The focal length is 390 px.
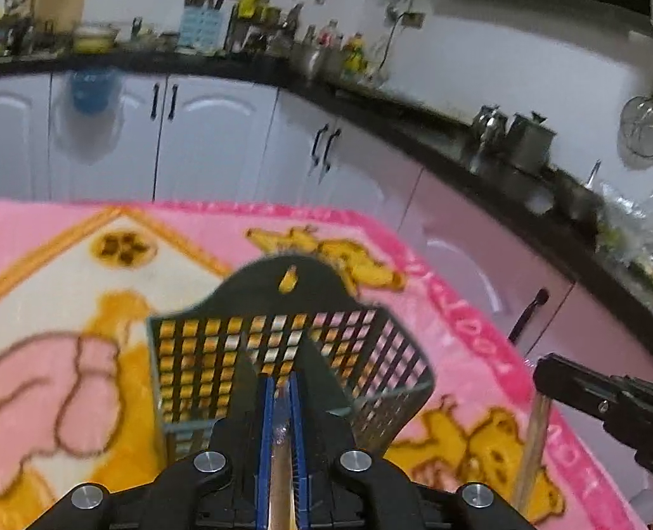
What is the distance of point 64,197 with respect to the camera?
120.3cm

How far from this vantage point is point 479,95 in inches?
48.87

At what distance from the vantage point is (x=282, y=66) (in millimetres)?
1483

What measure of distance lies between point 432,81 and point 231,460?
1638 mm

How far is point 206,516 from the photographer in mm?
62

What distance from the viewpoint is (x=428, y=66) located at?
4.717 feet

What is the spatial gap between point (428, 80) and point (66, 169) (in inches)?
56.46

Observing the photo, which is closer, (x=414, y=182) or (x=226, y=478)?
(x=226, y=478)

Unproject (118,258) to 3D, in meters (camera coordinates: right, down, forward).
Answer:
(-0.256, -0.012, 0.436)

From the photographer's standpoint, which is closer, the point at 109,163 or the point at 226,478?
the point at 226,478

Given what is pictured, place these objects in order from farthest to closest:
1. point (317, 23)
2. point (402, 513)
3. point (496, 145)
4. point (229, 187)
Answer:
point (317, 23) → point (229, 187) → point (496, 145) → point (402, 513)

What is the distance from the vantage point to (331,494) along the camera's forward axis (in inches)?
2.79

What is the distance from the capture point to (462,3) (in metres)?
1.238

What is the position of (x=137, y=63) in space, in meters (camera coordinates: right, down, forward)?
(-0.602, -0.691, 1.070)

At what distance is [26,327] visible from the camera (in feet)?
0.979

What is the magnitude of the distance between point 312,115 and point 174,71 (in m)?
0.505

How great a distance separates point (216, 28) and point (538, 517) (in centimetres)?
197.7

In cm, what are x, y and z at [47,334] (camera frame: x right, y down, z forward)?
(-26.6, 6.3, 30.1)

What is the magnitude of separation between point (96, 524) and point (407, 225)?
0.802 m

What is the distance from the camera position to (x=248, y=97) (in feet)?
4.314

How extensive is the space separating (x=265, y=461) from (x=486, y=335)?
0.520 meters

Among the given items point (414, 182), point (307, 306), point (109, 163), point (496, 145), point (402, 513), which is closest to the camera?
point (402, 513)

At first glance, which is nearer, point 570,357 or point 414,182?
point 570,357
